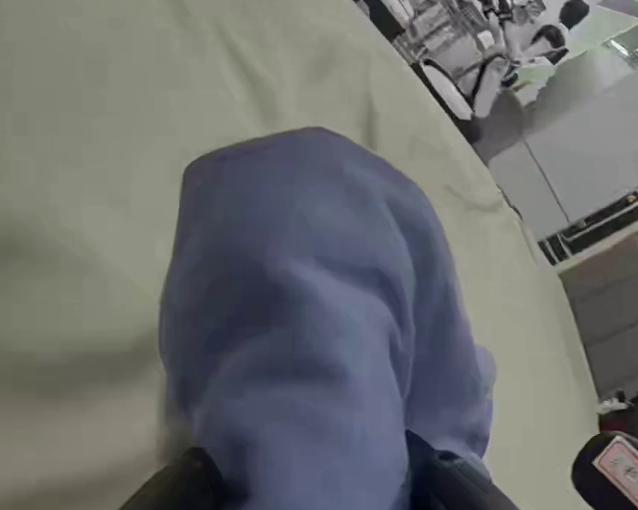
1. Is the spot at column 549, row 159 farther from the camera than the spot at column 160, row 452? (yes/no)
Yes.
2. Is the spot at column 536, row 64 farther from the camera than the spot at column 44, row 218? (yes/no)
Yes.
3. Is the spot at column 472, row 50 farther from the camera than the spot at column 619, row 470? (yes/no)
Yes.
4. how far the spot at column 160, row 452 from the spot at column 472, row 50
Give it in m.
3.93 m.
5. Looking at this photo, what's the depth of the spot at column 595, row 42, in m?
2.86 m.
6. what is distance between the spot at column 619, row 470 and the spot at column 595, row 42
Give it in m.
4.02 m.
